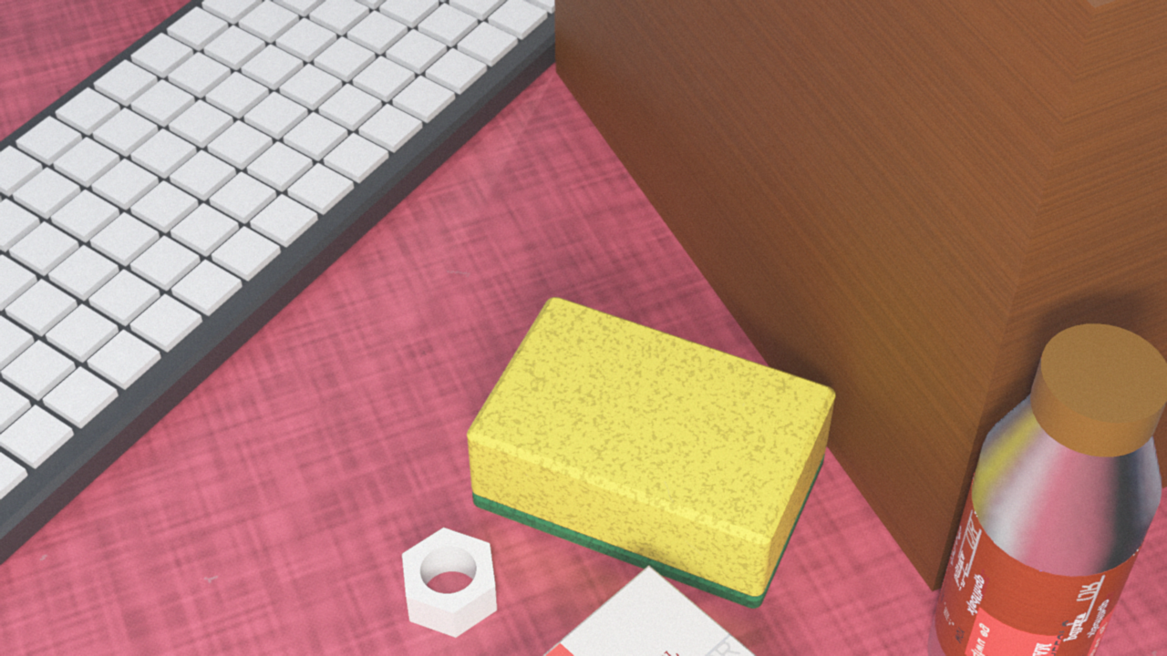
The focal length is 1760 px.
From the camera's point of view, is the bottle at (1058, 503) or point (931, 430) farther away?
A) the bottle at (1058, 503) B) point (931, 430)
B
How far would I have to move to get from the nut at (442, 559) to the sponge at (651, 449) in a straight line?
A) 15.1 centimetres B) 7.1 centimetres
B
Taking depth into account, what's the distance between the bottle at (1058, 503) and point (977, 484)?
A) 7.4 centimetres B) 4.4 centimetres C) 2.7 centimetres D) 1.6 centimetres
C
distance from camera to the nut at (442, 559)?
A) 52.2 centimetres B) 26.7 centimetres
A
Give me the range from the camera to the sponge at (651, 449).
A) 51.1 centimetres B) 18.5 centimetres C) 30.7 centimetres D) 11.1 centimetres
A
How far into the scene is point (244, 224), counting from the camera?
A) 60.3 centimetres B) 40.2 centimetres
A
